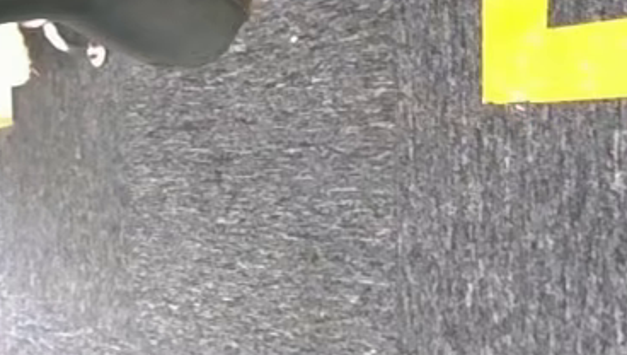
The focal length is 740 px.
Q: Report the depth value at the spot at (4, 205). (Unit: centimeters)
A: 159.2 centimeters, roughly.
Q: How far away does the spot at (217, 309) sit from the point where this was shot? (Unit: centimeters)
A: It's roughly 105.8 centimeters from the lens.
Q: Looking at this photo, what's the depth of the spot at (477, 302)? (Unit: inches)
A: The spot at (477, 302) sits about 29.7 inches away.
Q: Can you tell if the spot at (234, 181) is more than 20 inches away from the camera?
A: yes
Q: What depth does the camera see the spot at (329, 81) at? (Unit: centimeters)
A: The camera is 88.6 centimeters from the spot at (329, 81).
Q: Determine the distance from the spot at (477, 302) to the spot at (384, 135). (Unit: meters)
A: Close to 0.209 meters.
